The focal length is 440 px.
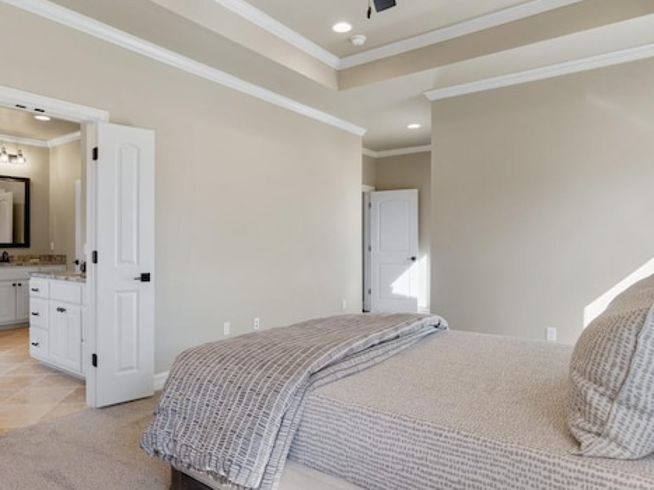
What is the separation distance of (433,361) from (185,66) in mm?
3169

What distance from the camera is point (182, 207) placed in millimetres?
3708

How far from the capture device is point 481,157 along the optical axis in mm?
4324

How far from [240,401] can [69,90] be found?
2.60m

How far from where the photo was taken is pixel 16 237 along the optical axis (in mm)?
6267

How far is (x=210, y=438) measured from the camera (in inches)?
60.9

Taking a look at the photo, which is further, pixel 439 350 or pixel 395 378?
pixel 439 350

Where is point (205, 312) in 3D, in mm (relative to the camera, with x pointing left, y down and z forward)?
(1093, 608, 3904)

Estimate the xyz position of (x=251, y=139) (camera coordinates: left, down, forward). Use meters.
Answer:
(0.76, -1.05, 4.36)

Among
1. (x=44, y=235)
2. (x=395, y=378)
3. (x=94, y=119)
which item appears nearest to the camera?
(x=395, y=378)

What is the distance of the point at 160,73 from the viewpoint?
3.54 m

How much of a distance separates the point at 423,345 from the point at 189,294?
230 centimetres

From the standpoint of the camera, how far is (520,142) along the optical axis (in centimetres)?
412

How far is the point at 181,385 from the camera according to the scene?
68.1 inches

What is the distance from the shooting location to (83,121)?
308 centimetres

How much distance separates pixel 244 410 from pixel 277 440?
0.15 meters

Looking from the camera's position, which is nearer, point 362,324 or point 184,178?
point 362,324

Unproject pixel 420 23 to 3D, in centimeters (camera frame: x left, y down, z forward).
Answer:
(-77, -182, 365)

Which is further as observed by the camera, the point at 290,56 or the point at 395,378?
the point at 290,56

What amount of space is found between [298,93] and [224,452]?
3.76 meters

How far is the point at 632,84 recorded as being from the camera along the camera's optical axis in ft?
11.9

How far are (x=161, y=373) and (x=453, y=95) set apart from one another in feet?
12.3

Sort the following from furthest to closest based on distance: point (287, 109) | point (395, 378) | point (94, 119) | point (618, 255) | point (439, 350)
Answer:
1. point (287, 109)
2. point (618, 255)
3. point (94, 119)
4. point (439, 350)
5. point (395, 378)
